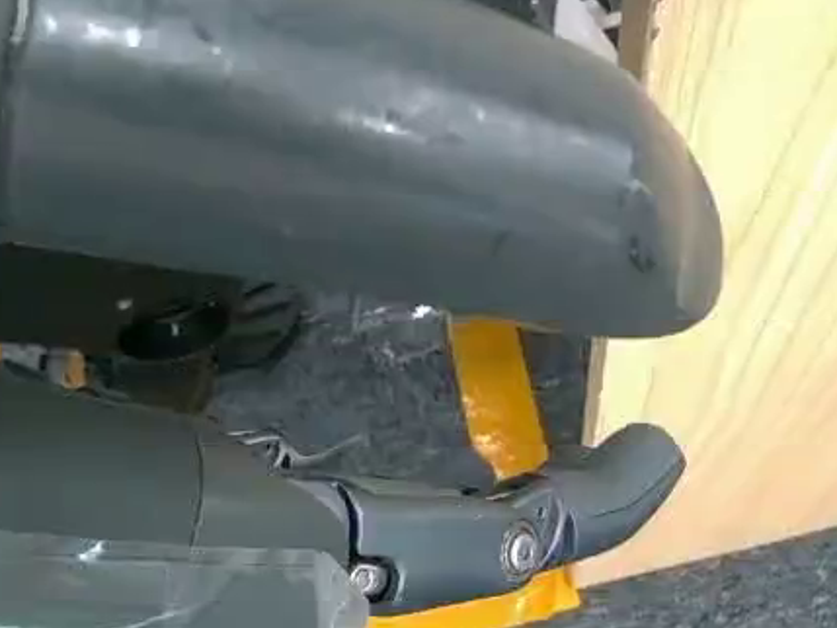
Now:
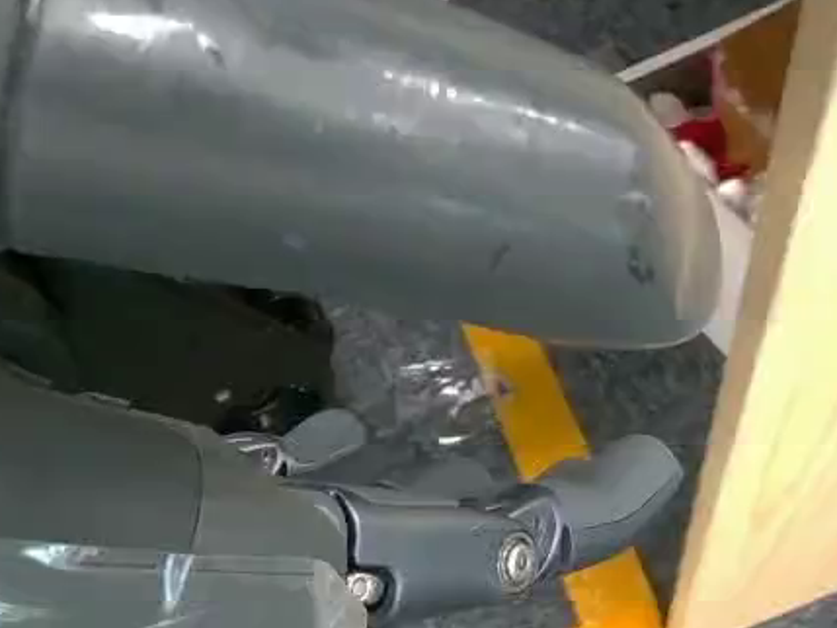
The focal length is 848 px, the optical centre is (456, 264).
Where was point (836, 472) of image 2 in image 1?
[716, 450]
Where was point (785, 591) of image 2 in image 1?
[683, 545]
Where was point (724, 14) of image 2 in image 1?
out of view
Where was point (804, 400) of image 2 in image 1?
[667, 386]
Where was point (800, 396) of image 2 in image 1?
[662, 382]
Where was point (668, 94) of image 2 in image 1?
hidden
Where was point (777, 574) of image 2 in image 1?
[671, 529]
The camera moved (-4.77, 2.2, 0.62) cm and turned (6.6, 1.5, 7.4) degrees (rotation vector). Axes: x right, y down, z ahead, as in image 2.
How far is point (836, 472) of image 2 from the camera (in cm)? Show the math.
Match in image 1: (716, 450)
Lens distortion: small
Without the rotation = (716, 450) rotated by (-6.6, -1.5, -7.4) degrees = (728, 518)
Parallax in x = 728 − 836 = -108 px
Pixels from centre = 728 − 456 = 272 px
Depth = (focal length × move right − pixels from centre × move ahead) / parallax = (848 × (-4.77) − 272 × 0.62) / (-108) = (-4044.96 − 168.64) / (-108) = -4213.6 / (-108) = 39.0 cm
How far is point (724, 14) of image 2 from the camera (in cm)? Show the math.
Match in image 1: out of view, so can't triangulate
Estimated depth ≈ 101.5 cm
